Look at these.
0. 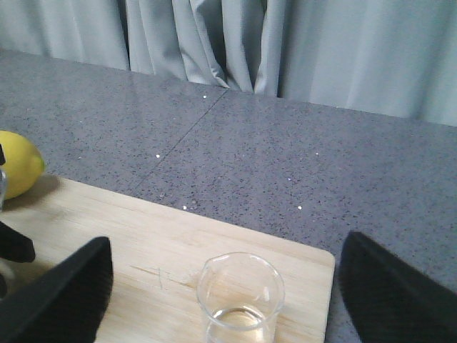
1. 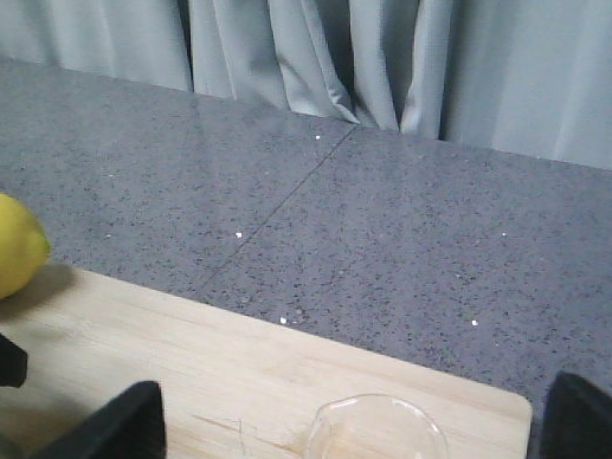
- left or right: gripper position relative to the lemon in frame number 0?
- Right
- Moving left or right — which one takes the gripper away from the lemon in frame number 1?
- Right
